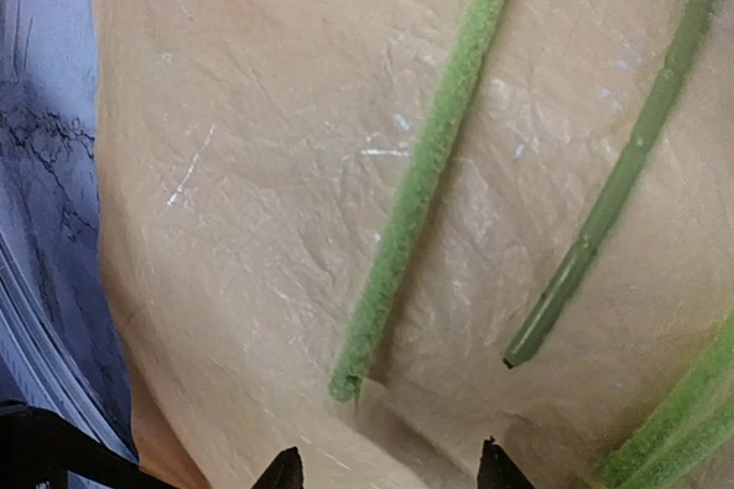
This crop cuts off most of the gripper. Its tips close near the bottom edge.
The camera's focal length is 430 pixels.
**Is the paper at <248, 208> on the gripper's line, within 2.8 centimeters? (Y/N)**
N

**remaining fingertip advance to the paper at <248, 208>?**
0.043 meters.

